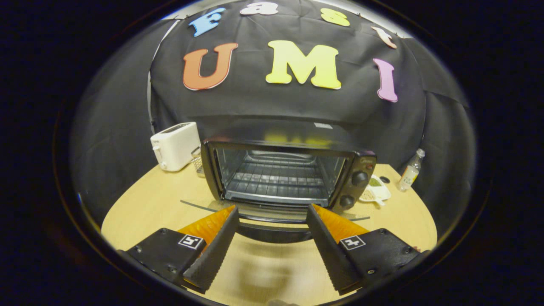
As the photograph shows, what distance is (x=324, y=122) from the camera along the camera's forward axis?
606mm

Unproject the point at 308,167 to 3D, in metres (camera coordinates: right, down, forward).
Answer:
(0.109, 0.046, 0.446)

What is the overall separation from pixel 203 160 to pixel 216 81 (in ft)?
1.726

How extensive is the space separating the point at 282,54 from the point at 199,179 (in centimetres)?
71.1

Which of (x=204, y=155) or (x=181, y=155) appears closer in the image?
(x=204, y=155)

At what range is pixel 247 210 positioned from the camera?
0.309 m

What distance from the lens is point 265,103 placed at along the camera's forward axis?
1.918 ft

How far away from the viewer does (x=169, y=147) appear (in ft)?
1.224

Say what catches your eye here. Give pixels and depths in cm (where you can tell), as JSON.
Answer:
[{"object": "clear bottle", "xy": [410, 170]}, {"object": "table", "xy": [145, 204]}, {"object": "dark handle", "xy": [273, 233]}, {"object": "black toaster oven", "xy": [289, 170], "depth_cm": 42.5}, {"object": "small wire basket", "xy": [198, 161]}, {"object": "white pop-up toaster", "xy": [175, 146], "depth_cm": 39.7}]

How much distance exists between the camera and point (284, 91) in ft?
1.841

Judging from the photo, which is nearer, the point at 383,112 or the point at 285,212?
the point at 285,212

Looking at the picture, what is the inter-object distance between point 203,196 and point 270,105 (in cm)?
50.5

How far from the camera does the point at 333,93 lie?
0.547m

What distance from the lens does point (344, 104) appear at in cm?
56.2

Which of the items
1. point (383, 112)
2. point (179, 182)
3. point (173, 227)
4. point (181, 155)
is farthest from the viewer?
point (383, 112)

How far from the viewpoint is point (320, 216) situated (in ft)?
0.384

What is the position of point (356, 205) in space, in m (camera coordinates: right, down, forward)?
(0.238, 0.170, 0.327)

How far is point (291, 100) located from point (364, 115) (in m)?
0.387
